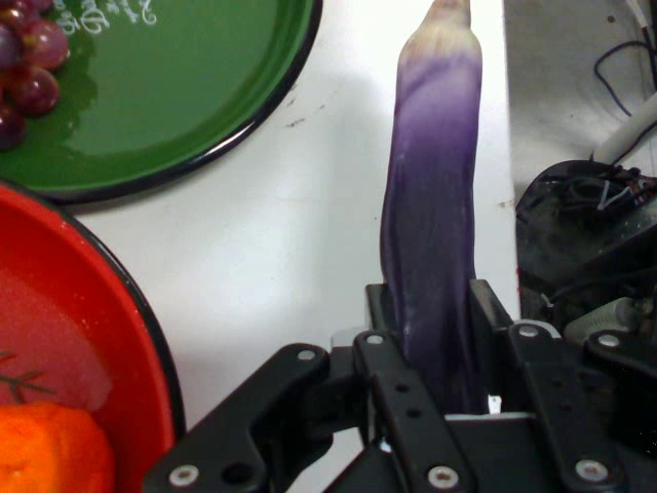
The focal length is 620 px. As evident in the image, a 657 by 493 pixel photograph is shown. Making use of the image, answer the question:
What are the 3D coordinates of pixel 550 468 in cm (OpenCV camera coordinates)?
(3.5, 3.5, 9.9)

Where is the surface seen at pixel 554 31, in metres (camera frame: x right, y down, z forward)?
(0.366, -0.349, 1.018)

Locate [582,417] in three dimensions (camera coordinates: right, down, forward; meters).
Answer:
(0.043, 0.029, 0.106)

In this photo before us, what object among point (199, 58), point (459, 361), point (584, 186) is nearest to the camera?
point (459, 361)

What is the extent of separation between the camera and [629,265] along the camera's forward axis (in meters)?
0.737

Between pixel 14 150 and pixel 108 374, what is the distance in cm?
10.9

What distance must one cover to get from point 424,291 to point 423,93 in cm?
6.1

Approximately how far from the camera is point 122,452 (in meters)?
0.229

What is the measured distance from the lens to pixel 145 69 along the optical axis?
28.9 centimetres

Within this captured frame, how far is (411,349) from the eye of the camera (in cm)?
18.2

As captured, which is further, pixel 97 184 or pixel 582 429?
pixel 97 184

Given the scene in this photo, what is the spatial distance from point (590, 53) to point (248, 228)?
919mm

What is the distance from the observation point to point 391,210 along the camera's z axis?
0.626 feet

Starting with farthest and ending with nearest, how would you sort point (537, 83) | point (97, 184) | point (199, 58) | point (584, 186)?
point (537, 83)
point (584, 186)
point (199, 58)
point (97, 184)

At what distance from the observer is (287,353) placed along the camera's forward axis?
147 millimetres

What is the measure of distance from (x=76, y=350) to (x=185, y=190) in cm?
8.1

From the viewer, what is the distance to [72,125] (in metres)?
0.278

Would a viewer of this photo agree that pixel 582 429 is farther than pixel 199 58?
No

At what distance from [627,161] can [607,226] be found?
209 mm

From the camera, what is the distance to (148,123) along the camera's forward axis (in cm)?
28.1

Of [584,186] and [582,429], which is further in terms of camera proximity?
[584,186]

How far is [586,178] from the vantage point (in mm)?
769

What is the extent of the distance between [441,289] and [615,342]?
50 mm
